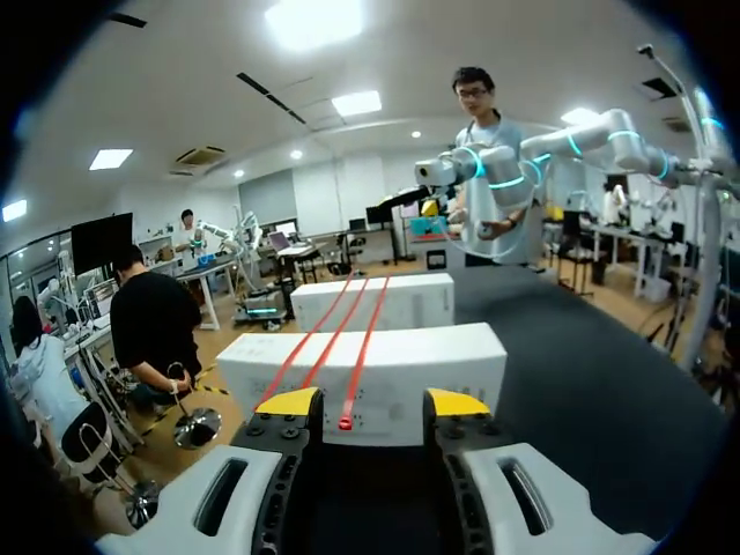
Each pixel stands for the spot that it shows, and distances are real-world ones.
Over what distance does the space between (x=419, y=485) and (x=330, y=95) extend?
332.4cm

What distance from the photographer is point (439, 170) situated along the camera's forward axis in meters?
0.517

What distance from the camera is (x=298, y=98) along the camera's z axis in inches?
86.43

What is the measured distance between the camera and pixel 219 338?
2.345 m

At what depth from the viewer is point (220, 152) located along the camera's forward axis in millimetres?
3003

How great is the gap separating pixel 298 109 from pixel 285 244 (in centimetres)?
185.1

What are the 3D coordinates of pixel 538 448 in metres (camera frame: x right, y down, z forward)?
(0.164, 0.164, 0.165)

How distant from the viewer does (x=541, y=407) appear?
0.708ft

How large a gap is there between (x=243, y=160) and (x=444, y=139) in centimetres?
391.9

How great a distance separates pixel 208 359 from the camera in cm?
190.9

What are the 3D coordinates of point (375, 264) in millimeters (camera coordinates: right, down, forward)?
(-6, -446, 5081)

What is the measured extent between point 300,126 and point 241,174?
2082mm

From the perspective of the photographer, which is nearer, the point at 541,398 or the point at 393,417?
the point at 393,417

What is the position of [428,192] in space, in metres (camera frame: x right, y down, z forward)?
(0.134, -0.236, 0.579)

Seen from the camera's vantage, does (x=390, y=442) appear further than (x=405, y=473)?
Yes

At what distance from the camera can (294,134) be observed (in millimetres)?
3357

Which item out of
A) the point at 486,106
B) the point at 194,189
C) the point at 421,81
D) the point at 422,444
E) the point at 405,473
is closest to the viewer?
the point at 405,473

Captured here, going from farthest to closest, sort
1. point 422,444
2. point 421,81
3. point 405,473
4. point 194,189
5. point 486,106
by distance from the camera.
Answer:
point 194,189 → point 421,81 → point 486,106 → point 422,444 → point 405,473

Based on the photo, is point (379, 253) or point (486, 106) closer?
point (486, 106)

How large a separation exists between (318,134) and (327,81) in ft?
4.958

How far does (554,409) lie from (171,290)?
1297mm

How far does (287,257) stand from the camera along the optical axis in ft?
7.727

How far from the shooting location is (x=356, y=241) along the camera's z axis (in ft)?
13.759
